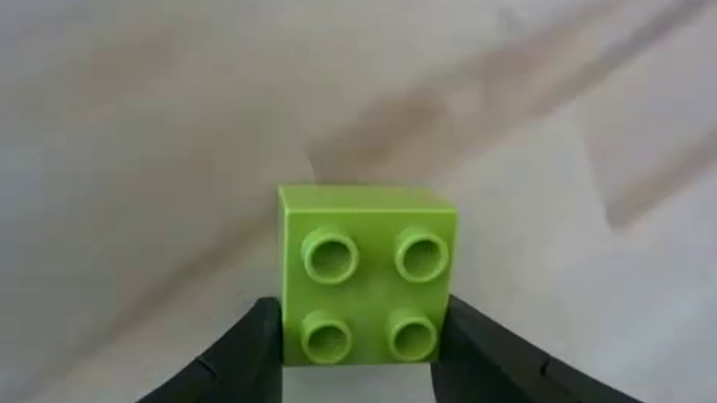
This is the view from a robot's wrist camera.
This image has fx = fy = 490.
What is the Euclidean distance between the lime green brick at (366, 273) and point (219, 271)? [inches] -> 1.3 inches
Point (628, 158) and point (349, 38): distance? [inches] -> 3.2 inches
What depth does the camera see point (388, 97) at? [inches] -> 4.1 inches
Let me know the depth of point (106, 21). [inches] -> 3.2 inches
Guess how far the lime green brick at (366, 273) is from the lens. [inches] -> 3.5 inches
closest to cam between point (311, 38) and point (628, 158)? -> point (311, 38)
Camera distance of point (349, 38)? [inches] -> 3.9 inches
